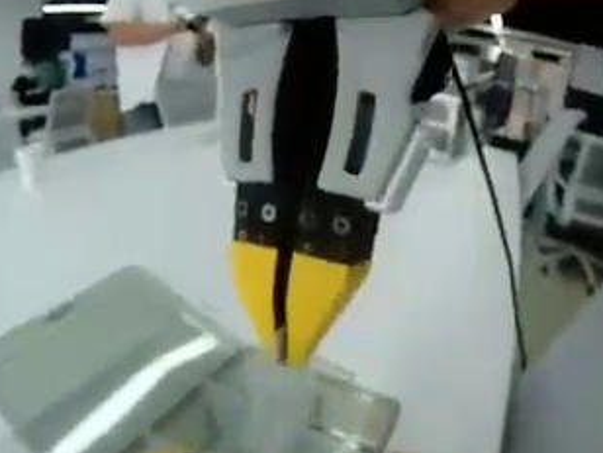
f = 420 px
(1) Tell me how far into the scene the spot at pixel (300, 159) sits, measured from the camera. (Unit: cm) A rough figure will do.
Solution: 15 centimeters.
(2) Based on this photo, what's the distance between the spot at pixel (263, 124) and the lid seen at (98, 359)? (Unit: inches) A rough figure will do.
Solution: 8 inches.
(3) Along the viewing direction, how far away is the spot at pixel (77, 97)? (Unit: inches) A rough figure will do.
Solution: 99 inches.
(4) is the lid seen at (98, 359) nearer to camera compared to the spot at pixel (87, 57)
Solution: Yep.
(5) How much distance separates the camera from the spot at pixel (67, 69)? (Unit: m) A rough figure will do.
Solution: 3.15 meters.
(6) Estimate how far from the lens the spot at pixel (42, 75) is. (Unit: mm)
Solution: 2983 millimeters.
